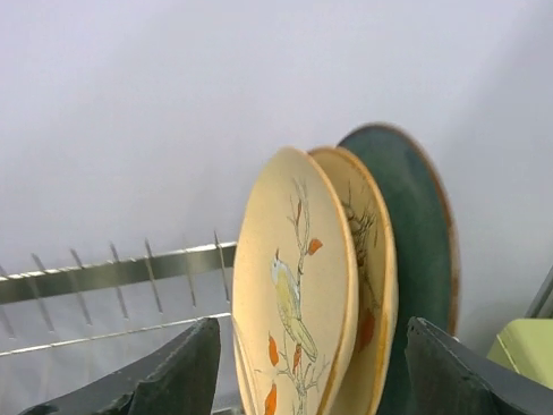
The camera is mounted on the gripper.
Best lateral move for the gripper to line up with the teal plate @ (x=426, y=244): right.
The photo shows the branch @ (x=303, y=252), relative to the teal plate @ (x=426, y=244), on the left.
